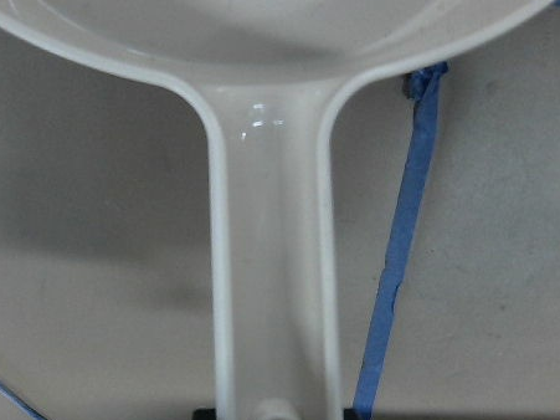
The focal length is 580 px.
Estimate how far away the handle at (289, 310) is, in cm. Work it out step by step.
True size ≈ 3.1 cm
Endpoints: (215, 312), (335, 310)
Apparent size = √((335 - 215)² + (312 - 310)²) = 120 px
Depth = focal length × true size / apparent size = 580 × 3.1 / 120 = 15.0 cm
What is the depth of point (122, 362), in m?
0.26
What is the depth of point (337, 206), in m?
0.24
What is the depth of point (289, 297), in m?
0.15
